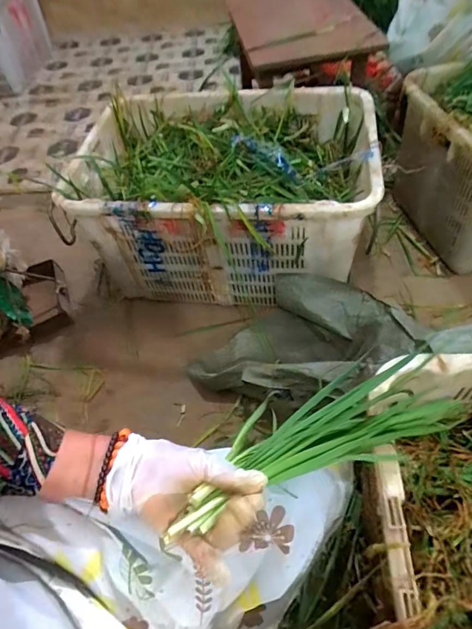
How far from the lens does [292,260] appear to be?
3.029 ft

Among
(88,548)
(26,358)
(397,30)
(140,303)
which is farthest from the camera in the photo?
(397,30)

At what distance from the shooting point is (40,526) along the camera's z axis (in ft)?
1.14

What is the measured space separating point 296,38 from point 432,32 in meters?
0.42

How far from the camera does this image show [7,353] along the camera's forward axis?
3.464 feet

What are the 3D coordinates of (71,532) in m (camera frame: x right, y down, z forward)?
(-0.144, 0.191, 0.353)

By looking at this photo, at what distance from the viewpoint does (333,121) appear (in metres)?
1.10

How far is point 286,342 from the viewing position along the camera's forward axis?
3.382 feet

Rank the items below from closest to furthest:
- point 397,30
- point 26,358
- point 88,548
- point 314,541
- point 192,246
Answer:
point 88,548 → point 314,541 → point 192,246 → point 26,358 → point 397,30

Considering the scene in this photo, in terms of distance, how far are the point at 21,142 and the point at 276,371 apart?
1836 mm

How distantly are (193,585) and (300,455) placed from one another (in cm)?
15.4

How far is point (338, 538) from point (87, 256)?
3.486 ft

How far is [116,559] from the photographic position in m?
0.36

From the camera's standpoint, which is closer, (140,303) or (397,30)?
(140,303)

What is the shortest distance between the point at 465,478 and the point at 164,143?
116.0 centimetres

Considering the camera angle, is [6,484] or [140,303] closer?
[6,484]

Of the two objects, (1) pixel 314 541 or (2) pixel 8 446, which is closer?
(2) pixel 8 446

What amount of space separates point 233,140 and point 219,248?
1.111 feet

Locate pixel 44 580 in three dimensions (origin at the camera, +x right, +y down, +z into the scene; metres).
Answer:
(-0.144, 0.200, 0.302)

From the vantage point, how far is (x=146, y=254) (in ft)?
3.23

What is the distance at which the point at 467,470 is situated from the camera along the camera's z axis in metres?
0.56

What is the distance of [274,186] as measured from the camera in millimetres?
940

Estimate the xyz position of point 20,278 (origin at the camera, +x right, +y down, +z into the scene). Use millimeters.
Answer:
(-580, -98, 1084)
